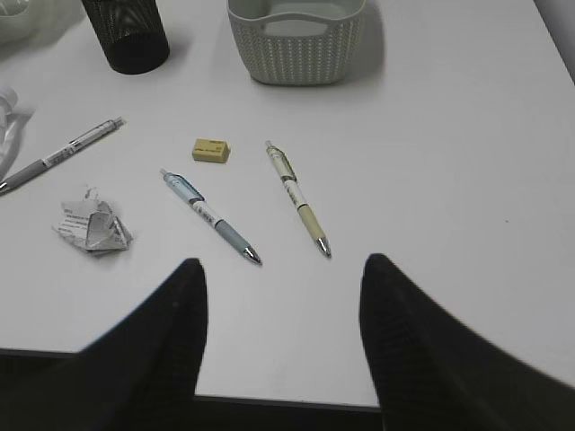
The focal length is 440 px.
To touch the basket seen at (294,42), the robot must shift its gripper 1.7 centimetres to the right, 3.2 centimetres up and 37.7 centimetres forward.
The separation between the fingertips and the eraser measures 33.7 centimetres.
Centering the tool tip on the pen seen at (176,183) calls for a sideways translation of 9.9 centimetres to the left.
The camera is separated from the pen seen at (176,183) by 42.3 centimetres.
